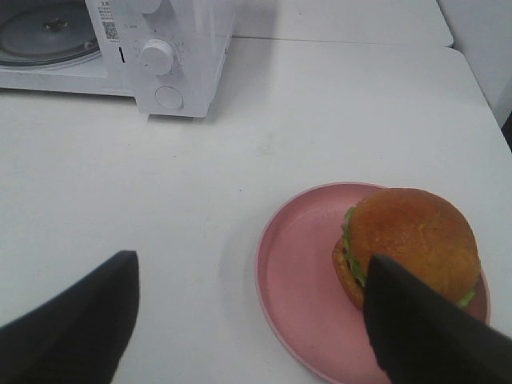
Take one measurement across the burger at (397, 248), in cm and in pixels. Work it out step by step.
Actual size ≈ 11.7 cm
Opposite edges: (334, 247), (478, 250)
Size in the image = sqrt((478 - 334)^2 + (250 - 247)^2) = 144 px
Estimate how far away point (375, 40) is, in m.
0.682
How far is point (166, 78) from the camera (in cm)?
49.1
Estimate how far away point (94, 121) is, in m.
0.548
